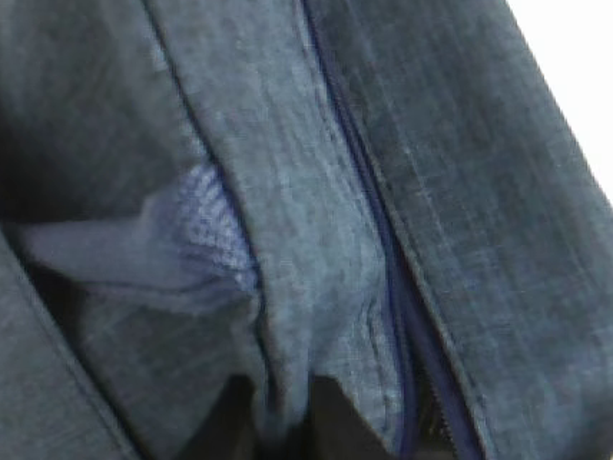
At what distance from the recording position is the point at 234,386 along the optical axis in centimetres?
11.0

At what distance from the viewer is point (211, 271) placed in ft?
0.34

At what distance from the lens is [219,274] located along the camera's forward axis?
0.10 m

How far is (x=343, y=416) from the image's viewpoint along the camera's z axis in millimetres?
100

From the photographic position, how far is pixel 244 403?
0.10 metres

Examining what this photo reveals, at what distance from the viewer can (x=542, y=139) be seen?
0.16 m

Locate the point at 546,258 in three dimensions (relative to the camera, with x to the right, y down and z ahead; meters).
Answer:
(0.052, 0.006, 0.157)

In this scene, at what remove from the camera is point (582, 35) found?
49.3 centimetres

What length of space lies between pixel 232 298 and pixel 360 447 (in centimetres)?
2.8

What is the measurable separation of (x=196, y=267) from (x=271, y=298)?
12 millimetres

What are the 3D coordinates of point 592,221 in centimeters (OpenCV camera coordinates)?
(6.2, -0.2, 15.8)

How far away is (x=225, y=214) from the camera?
0.343ft

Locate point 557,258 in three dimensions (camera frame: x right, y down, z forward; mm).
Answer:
(54, 6, 157)

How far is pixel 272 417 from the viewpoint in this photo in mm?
100

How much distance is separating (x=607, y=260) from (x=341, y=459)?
94 millimetres
